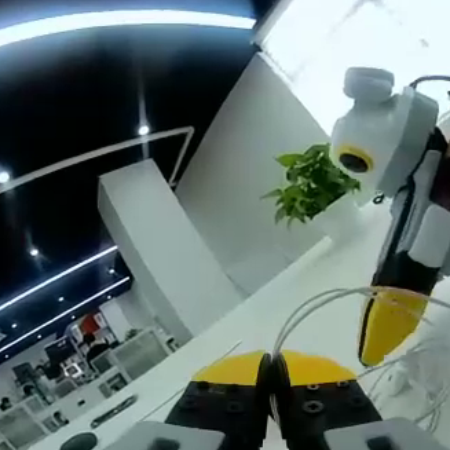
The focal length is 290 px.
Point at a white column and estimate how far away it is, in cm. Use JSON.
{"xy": [189, 291], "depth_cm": 275.5}
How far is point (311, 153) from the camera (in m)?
0.955
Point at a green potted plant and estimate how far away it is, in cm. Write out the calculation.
Pixel: (317, 183)
Edges: (286, 154), (323, 211)
Size in the image = √((323 - 286)² + (211 - 154)²) = 68 px
Actual size ≈ 23.3 cm
Depth = focal length · actual size / size in the image = 290 · 23.3 / 68 = 99.4 cm
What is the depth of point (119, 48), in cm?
189.4
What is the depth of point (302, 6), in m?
2.205
